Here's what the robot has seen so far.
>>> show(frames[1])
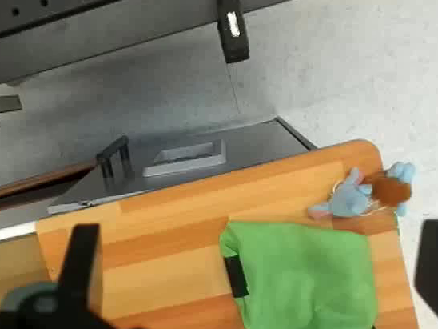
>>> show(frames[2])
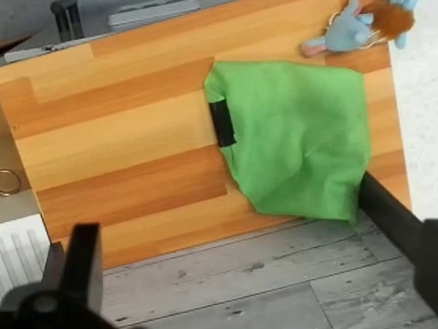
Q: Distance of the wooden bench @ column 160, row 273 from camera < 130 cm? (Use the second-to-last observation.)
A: yes
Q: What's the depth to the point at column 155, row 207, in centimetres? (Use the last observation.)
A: roughly 63 cm
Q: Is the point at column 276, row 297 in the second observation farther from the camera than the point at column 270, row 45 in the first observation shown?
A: no
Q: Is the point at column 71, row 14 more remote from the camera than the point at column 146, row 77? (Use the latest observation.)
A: yes
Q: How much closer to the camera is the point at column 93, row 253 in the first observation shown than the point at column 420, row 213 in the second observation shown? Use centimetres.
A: 125 cm
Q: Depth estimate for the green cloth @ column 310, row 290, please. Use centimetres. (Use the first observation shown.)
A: roughly 66 cm
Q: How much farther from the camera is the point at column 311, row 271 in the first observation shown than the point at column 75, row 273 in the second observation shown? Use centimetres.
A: 53 cm
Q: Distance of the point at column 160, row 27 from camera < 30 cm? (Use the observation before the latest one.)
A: no
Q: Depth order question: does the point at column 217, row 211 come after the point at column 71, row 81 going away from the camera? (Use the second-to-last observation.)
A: no
